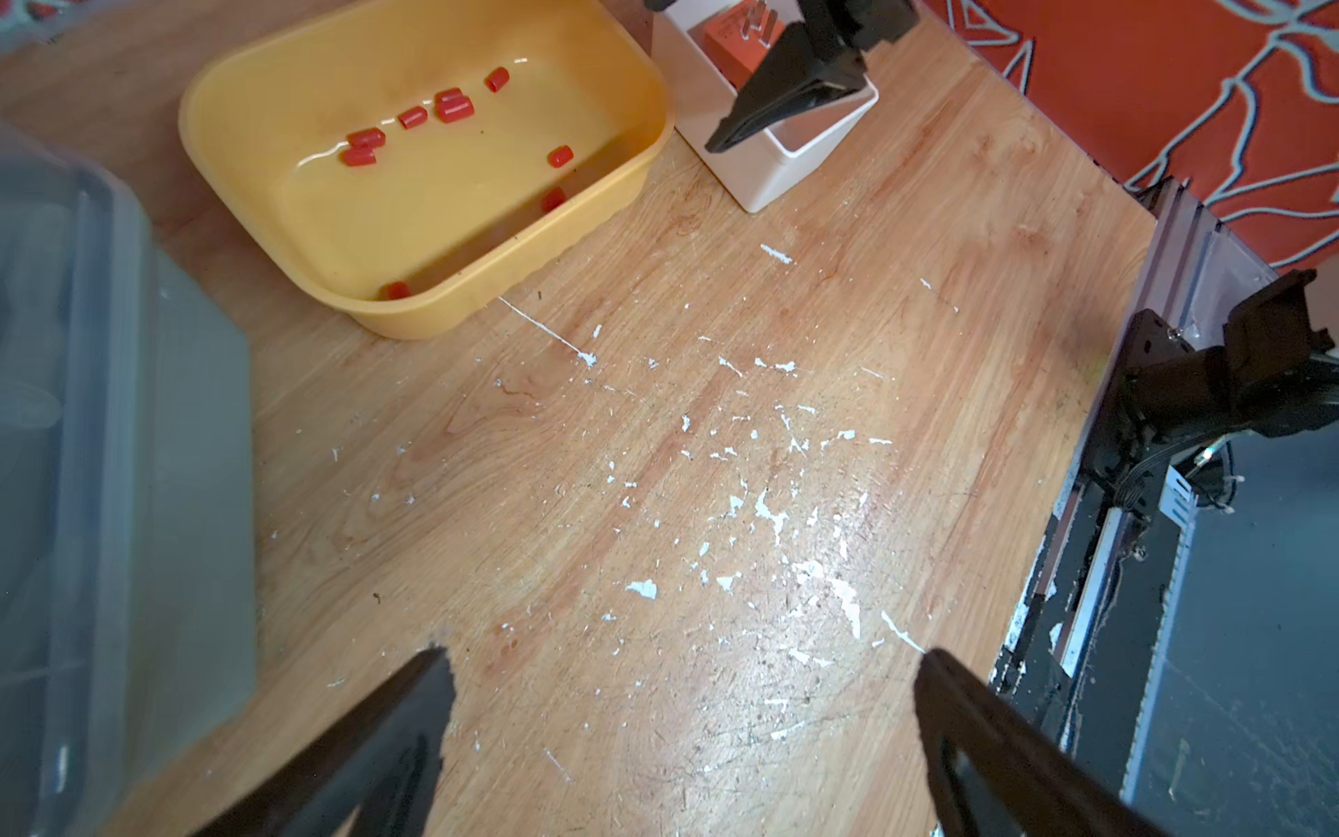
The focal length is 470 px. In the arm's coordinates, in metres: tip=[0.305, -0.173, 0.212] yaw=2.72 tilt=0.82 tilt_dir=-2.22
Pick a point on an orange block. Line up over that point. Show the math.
Orange block: at (741, 33)
Where the gripper would land: (596, 608)
Error right in the picture ≈ 0.086 m
Error up in the picture ≈ 0.388 m
Picture right, in the arm's axes = (cos(yaw), sin(yaw)) = (cos(2.72), sin(2.72)) = (-0.912, 0.409)
Picture up, in the arm's axes = (-sin(yaw), cos(yaw)) = (-0.409, -0.912)
Move = error right × picture right + error up × picture up = 0.086 × (-0.912, 0.409) + 0.388 × (-0.409, -0.912) = (-0.237, -0.319) m
Goal = tip + move = (0.305, -0.173) + (-0.237, -0.319) = (0.068, -0.492) m
Distance to move = √((-0.237)² + (-0.319)²) = 0.397 m
Lined up before moving (within 0.02 m)? 0.397 ≥ 0.02, so no
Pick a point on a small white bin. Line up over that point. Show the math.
Small white bin: at (783, 152)
Where the gripper would land: (596, 608)
Error right in the picture ≈ 0.108 m
Error up in the picture ≈ 0.275 m
Picture right, in the arm's axes = (cos(yaw), sin(yaw)) = (cos(2.72), sin(2.72)) = (-0.912, 0.409)
Picture up, in the arm's axes = (-sin(yaw), cos(yaw)) = (-0.409, -0.912)
Move = error right × picture right + error up × picture up = 0.108 × (-0.912, 0.409) + 0.275 × (-0.409, -0.912) = (-0.211, -0.207) m
Goal = tip + move = (0.305, -0.173) + (-0.211, -0.207) = (0.094, -0.380) m
Distance to move = √((-0.211)² + (-0.207)²) = 0.296 m
Lined up before moving (within 0.02 m)? 0.296 ≥ 0.02, so no
